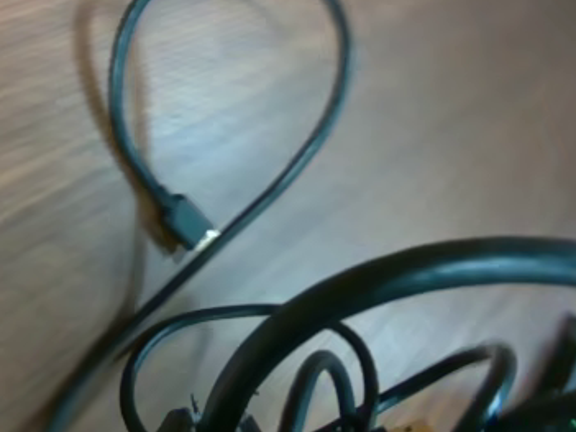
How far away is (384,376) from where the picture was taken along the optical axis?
1.092 ft

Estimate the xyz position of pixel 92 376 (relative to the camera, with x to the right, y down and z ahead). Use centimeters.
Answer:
(-7.4, 6.1, 19.2)

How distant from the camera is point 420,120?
1.251ft

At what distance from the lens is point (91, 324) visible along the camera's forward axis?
194mm

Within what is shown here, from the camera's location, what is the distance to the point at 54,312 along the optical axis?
0.184 metres

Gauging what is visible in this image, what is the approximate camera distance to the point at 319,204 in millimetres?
297

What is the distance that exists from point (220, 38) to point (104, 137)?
8.2 centimetres

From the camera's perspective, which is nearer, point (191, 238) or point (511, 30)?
point (191, 238)

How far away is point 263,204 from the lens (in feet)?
0.873

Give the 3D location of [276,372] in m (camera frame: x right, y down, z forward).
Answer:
(-0.006, 0.082, 0.278)

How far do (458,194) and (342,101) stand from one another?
0.471 feet

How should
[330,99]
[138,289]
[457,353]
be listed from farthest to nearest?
[457,353], [330,99], [138,289]

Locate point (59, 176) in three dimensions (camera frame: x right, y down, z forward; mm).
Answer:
(-85, -15, 190)

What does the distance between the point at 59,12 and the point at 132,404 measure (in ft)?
0.505

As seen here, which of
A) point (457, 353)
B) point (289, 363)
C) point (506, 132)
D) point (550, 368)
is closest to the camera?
point (289, 363)

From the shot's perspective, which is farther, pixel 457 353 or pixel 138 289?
pixel 457 353

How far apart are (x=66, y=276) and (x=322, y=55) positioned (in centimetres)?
19.2

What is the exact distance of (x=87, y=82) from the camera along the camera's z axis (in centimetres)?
20.1

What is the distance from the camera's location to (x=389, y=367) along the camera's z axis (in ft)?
1.108

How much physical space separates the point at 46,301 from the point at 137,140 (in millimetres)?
75

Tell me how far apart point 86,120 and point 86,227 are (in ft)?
0.135

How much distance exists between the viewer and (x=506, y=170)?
48.0cm

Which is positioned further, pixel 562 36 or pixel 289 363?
pixel 562 36
